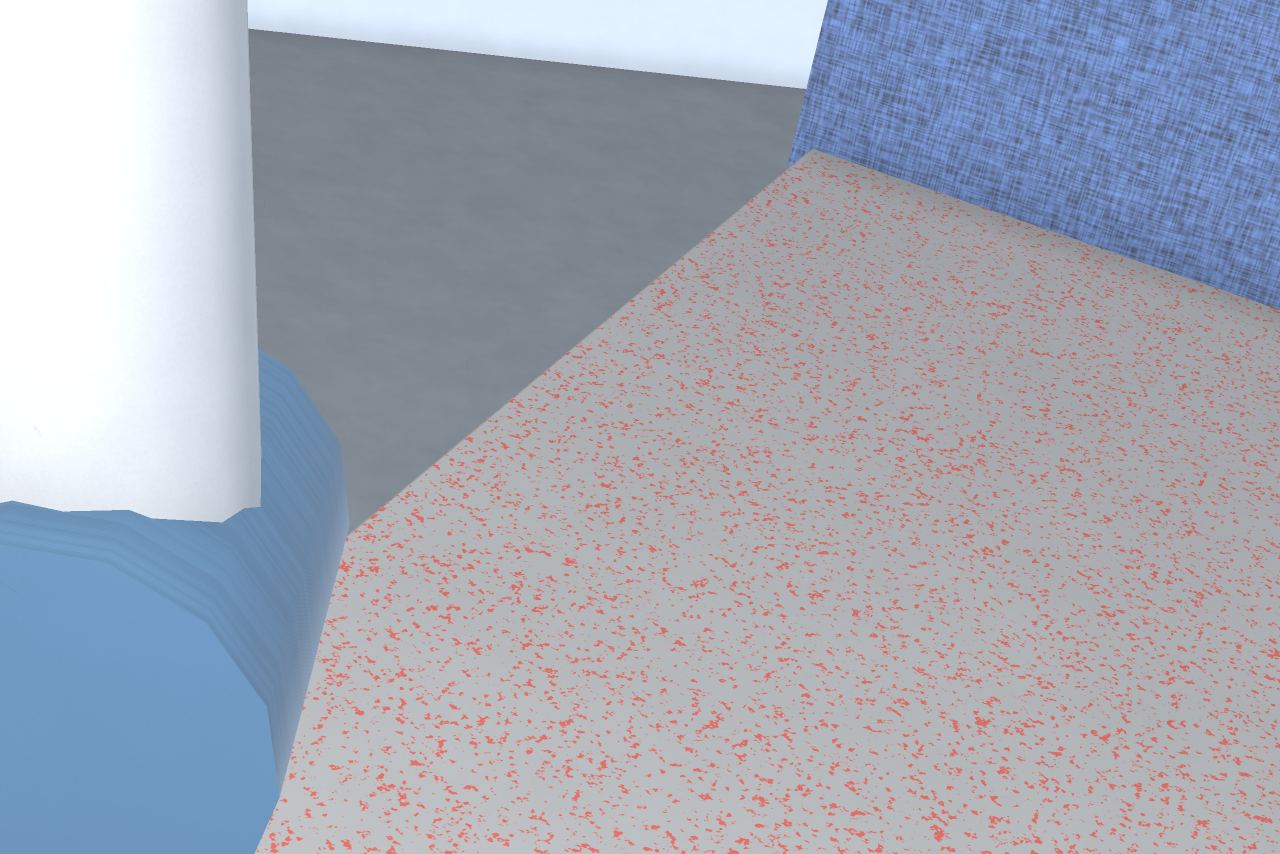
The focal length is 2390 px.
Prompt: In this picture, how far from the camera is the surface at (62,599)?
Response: 46.8 cm.

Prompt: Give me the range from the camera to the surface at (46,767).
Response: 48.8 cm.

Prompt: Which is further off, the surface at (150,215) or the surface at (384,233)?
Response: The surface at (384,233).

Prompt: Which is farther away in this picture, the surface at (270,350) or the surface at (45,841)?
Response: The surface at (270,350).

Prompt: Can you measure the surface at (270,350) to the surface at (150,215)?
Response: 198.0 cm.

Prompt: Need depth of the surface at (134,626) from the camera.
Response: 47.1 cm.

